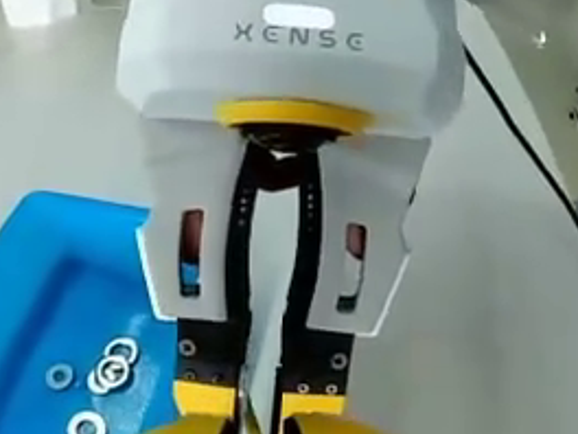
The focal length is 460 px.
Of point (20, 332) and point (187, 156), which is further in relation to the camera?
point (20, 332)

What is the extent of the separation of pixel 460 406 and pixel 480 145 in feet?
0.772

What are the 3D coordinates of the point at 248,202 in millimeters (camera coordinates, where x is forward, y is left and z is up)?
(140, 12, 4)

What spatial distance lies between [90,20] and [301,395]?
57.5 cm

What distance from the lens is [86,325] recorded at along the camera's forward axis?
0.764 feet

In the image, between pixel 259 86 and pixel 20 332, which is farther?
pixel 20 332

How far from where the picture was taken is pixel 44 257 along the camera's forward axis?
0.244m

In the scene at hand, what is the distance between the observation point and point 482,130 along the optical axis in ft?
1.269

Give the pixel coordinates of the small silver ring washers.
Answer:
[110,373]

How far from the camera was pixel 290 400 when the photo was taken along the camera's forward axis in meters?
0.140

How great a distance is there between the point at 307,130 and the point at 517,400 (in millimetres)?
215

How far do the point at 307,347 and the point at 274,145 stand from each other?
75 mm

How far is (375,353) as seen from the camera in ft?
0.772

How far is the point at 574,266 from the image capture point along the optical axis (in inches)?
11.05

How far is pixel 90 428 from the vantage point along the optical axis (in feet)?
0.627

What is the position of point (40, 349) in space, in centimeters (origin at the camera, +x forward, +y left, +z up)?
(21.9, 13.4, -7.3)

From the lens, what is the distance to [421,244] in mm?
291
